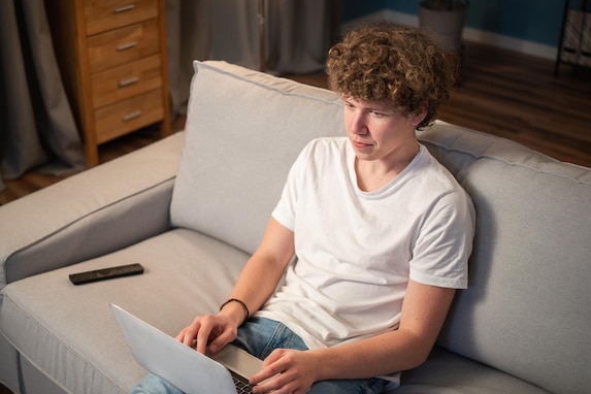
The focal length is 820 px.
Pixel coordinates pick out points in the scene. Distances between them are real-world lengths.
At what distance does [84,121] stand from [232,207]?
150cm

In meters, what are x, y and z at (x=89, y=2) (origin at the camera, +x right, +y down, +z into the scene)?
(-0.79, -0.74, 3.12)

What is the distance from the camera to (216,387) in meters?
1.33

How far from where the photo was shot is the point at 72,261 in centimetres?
204

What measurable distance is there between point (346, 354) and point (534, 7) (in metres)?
3.73

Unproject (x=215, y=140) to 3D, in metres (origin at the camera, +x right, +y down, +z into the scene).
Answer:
(-0.21, -0.14, 2.08)

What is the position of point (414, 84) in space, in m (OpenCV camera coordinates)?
(0.22, -0.21, 1.51)

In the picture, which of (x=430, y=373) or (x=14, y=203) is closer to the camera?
(x=430, y=373)

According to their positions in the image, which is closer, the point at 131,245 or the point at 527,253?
the point at 527,253

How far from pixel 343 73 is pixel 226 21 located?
2850mm

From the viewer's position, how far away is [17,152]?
129 inches

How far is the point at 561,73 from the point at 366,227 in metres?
3.31

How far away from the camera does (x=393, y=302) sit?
1610mm

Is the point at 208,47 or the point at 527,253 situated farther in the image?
the point at 208,47

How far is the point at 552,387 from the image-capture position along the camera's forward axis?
159 centimetres

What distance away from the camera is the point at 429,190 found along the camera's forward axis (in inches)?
61.6

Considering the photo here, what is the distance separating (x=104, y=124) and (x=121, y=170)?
4.05ft

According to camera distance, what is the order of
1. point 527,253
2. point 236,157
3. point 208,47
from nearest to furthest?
point 527,253, point 236,157, point 208,47

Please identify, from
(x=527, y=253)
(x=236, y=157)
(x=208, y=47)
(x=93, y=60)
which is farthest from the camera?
(x=208, y=47)

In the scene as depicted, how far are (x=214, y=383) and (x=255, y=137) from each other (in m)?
0.82

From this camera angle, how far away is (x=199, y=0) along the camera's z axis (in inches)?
152

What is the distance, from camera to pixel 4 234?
1950mm

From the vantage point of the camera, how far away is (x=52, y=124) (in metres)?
3.27
